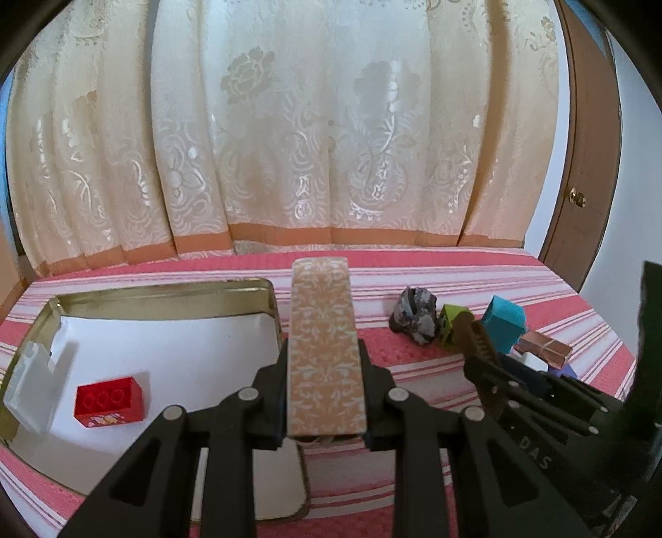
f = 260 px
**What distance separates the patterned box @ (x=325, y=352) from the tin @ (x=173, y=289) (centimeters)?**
19.7 cm.

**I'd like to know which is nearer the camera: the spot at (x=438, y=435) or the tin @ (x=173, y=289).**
The spot at (x=438, y=435).

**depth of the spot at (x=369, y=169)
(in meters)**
0.340 m.

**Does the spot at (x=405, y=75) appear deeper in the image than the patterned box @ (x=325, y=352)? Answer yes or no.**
Yes.

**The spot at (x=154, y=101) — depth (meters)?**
0.192 m.

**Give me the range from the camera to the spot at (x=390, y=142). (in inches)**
12.3 in.

